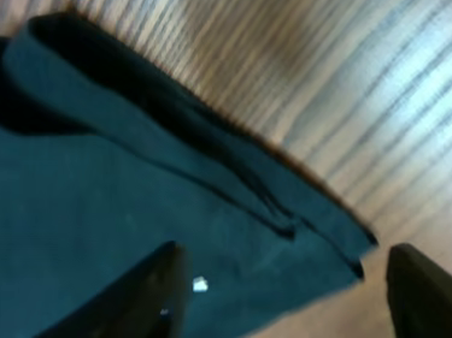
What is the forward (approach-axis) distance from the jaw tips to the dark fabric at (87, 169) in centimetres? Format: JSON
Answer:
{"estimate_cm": 5.0}
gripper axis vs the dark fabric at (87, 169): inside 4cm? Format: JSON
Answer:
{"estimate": false}
